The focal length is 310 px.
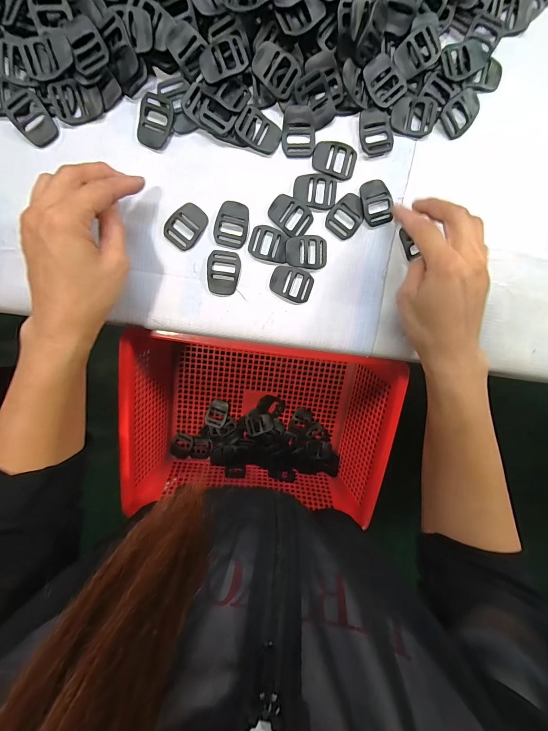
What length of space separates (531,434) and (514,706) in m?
1.59

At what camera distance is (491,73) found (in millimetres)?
287

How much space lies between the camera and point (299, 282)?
0.953ft

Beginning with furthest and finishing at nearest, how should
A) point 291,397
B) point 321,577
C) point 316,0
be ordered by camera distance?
point 291,397, point 316,0, point 321,577

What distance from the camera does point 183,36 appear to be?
249 millimetres

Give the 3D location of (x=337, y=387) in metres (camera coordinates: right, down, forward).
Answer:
(0.090, 0.031, 0.445)

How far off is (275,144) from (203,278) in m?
0.13

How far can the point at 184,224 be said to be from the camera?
10.96 inches

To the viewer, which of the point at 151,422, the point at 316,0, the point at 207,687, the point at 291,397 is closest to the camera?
the point at 207,687

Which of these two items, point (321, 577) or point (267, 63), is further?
point (267, 63)

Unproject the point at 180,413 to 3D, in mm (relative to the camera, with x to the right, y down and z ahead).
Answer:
(-132, 68, 444)

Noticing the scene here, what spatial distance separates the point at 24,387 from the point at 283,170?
0.28m

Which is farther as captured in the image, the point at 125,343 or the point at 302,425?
the point at 302,425

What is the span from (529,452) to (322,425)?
57.25 inches

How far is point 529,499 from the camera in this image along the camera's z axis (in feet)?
4.70

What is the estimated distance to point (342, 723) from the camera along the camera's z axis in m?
0.15

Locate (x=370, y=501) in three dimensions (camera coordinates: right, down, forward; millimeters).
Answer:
(119, 168, 387)

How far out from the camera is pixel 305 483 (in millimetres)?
450

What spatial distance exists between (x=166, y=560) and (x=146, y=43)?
1.248ft

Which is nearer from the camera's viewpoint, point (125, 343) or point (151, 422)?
point (125, 343)

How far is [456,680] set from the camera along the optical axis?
18.3 cm

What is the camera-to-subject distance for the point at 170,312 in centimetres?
28.6

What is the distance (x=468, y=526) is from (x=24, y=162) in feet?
1.58
